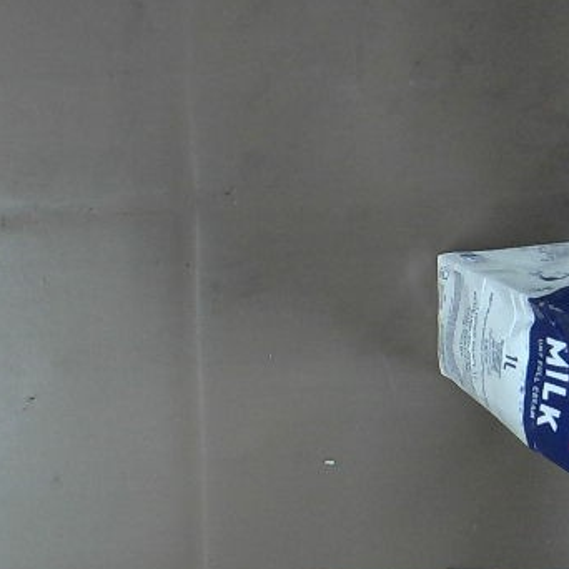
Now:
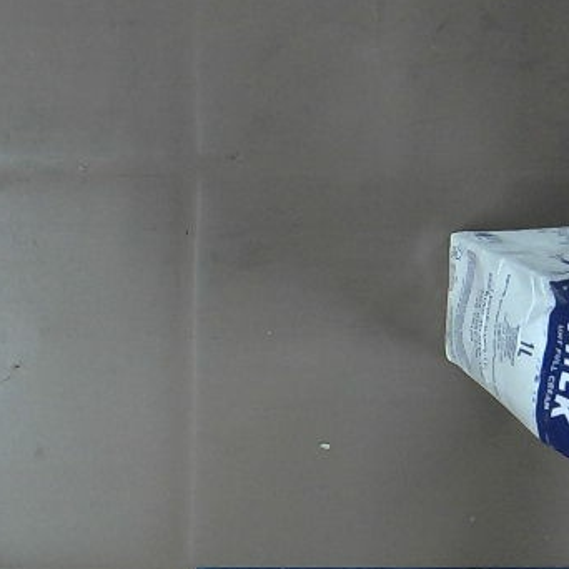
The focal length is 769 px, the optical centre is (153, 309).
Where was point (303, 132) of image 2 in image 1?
[293, 166]
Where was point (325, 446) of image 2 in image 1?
[330, 463]
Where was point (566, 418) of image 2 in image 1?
[550, 425]
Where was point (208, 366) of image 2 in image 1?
[214, 391]
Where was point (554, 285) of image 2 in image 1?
[532, 301]
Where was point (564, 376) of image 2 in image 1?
[547, 386]
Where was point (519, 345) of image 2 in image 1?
[505, 358]
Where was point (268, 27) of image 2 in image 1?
[255, 70]
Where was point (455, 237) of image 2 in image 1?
[441, 258]
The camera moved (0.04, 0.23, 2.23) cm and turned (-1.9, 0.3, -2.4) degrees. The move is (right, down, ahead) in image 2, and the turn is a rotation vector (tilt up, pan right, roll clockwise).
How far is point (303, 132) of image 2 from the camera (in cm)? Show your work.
Match in image 1: (293, 166)
Lens distortion: small
Corrected for the turn = (293, 166) rotated by (1.9, -0.3, 2.4) degrees = (296, 146)
Parallax in y = 146 - 132 = 14 px
Pixels from centre = 146 - 309 = -163 px
Depth = (focal length * move down - pixels from centre * move ahead) / parallax = (769 * 0.23 - (-163) * 2.23) / 14 = (176.87 - (-363.49)) / 14 = 540.36 / 14 = 38.6 cm
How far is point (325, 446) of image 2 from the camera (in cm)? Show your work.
Match in image 1: (330, 463)
Lens distortion: small
Corrected for the turn = (330, 463) rotated by (1.9, -0.3, 2.4) degrees = (319, 444)
Parallax in x = 319 - 325 = -6 px, too small to triangulate
Estimated depth: about 43.4 cm
